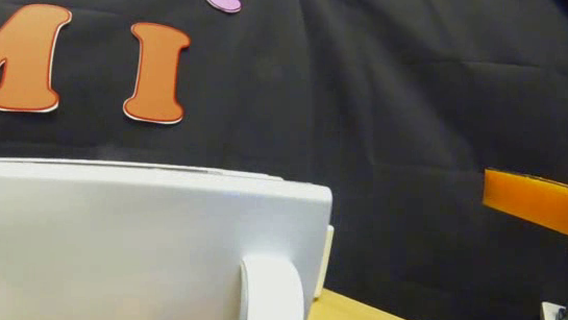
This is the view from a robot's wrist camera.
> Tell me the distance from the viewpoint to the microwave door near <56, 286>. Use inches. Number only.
4
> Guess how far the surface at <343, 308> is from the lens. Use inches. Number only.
23
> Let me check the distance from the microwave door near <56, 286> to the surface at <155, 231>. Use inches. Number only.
2
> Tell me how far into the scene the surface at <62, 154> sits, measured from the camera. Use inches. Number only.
24
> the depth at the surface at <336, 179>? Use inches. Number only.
36
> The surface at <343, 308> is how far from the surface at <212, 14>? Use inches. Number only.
34
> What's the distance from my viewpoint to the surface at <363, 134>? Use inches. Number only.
39
